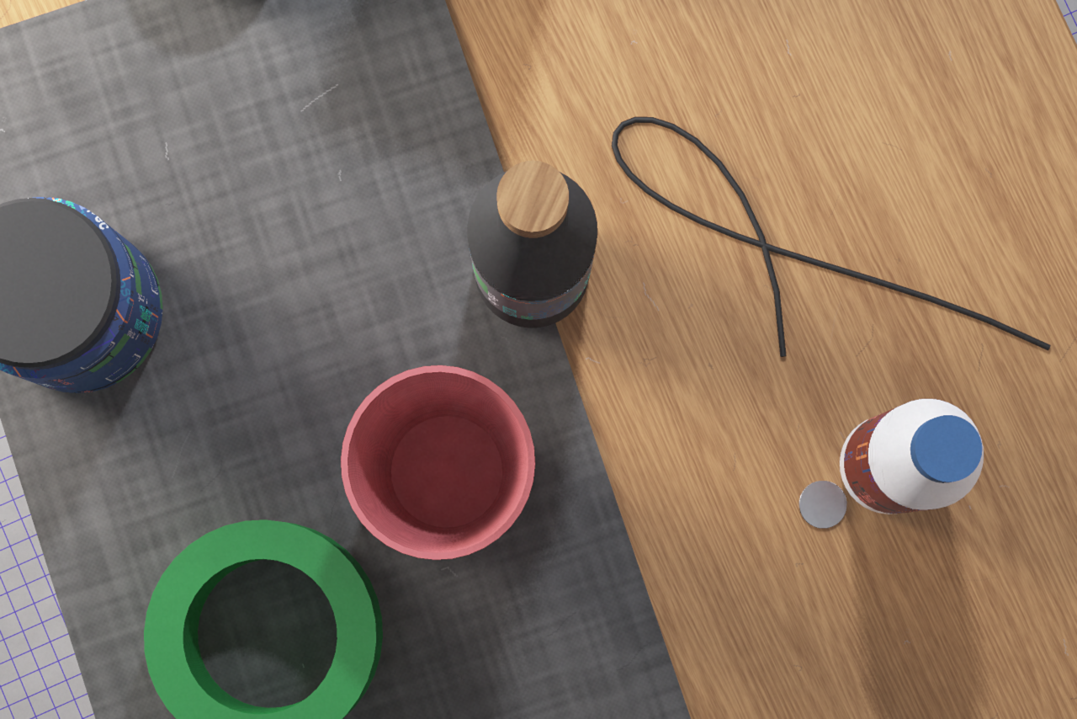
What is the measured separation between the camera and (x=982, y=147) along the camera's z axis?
3.718ft

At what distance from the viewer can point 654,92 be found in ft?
3.725

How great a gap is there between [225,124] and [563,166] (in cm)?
17.9

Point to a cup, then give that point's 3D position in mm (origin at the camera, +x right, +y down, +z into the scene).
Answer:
(437, 462), at (-52, 53, 1110)

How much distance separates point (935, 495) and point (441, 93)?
1.117ft

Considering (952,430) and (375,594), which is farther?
(375,594)

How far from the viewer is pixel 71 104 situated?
1131 mm

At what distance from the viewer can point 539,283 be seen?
3.191 feet

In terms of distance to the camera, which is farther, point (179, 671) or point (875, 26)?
point (875, 26)

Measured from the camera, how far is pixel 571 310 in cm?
111.2

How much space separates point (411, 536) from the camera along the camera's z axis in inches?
40.88

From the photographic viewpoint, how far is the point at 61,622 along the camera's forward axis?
1.960 m

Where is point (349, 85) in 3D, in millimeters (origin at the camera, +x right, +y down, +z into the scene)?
(-99, -144, 1132)

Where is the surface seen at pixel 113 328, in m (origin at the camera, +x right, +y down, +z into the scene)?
(-0.202, -0.015, 1.021)

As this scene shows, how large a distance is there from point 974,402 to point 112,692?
470 mm

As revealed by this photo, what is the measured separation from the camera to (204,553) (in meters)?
1.061

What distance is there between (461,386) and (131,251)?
178mm

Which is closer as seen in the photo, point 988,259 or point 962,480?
point 962,480
